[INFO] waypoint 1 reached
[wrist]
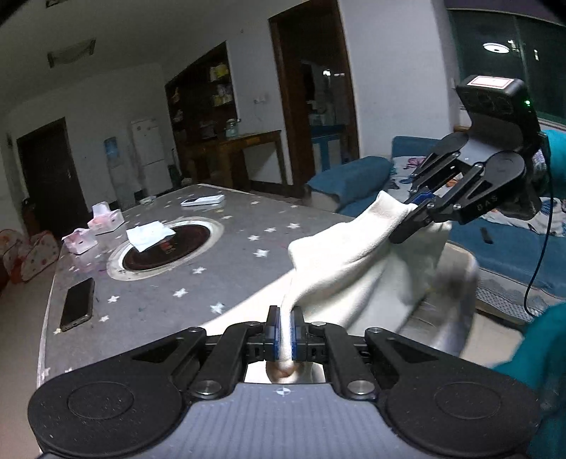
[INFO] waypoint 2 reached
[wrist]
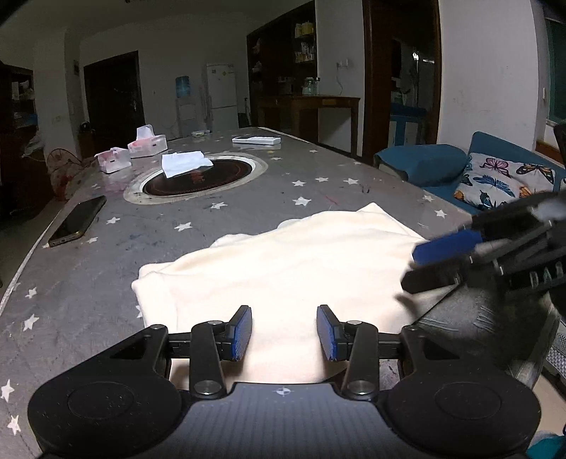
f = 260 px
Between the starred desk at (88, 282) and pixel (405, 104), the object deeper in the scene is pixel (405, 104).
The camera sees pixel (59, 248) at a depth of 30.0 centimetres.
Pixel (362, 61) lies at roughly 199.9 centimetres from the camera.
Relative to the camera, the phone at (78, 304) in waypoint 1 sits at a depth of 39.4 centimetres.
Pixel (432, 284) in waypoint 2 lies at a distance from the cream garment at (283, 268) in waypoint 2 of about 11.8 centimetres.
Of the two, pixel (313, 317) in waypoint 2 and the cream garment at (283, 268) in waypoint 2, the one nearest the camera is pixel (313, 317) in waypoint 2.
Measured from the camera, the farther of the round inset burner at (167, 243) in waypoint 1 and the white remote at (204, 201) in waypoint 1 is the white remote.
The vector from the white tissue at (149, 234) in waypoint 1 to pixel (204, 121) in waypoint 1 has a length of 378.9 centimetres.
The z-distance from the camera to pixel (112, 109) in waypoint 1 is 351.1 centimetres.
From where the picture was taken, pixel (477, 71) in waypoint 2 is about 110.6 centimetres away.
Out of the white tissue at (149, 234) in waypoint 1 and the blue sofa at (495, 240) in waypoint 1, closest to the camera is the white tissue.
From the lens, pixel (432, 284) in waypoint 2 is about 15.2 centimetres away.
